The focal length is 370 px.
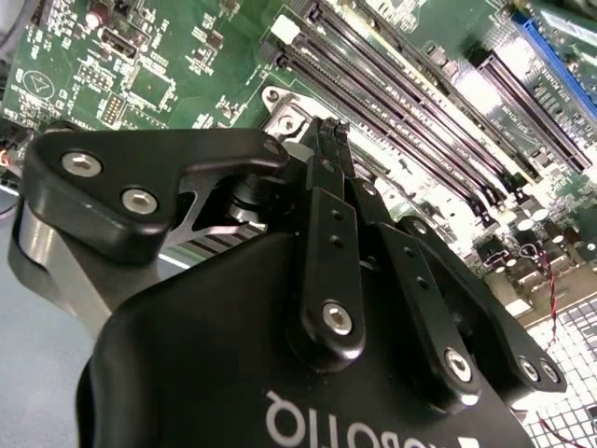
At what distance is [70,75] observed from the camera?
0.16m

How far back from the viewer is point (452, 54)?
0.16 m

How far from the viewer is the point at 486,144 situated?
0.610 feet

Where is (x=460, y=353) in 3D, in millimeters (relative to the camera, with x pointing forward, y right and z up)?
(79, 35, -28)

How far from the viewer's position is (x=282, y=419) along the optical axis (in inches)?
2.25

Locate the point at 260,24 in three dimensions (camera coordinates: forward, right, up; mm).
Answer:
(148, -14, 80)

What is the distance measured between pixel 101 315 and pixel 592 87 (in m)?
0.18

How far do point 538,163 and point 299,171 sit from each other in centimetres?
14.4

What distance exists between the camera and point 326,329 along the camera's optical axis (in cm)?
6.7

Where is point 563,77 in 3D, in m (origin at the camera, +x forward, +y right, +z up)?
(0.158, 0.116, 0.063)

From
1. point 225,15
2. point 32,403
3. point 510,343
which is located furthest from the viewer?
point 32,403

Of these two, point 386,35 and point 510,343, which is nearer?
point 510,343

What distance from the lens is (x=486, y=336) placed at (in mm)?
99

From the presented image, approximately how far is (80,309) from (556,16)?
154 millimetres

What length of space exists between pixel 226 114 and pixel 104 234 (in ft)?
0.38

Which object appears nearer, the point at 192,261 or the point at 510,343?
the point at 510,343

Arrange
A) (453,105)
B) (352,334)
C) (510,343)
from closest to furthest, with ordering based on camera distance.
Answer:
(352,334) < (510,343) < (453,105)

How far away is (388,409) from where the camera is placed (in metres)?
0.07

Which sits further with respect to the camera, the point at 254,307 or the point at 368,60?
the point at 368,60

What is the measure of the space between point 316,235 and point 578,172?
17.3cm

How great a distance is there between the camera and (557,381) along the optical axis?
9.2 cm

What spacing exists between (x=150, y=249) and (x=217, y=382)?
0.03 metres

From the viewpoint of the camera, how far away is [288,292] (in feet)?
0.26
